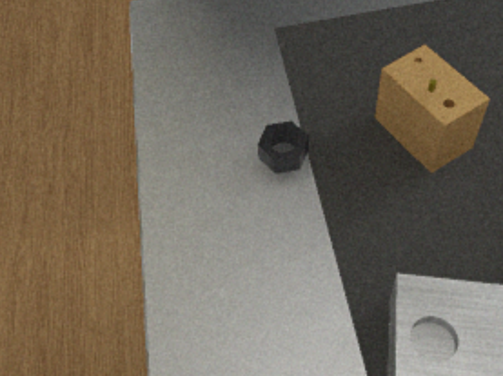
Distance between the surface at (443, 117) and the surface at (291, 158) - 0.10 m
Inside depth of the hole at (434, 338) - 0.01 m
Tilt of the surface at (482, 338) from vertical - 90 deg
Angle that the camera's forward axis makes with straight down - 33 deg
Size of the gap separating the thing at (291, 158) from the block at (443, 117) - 0.06 m
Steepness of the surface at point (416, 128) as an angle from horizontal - 90 deg
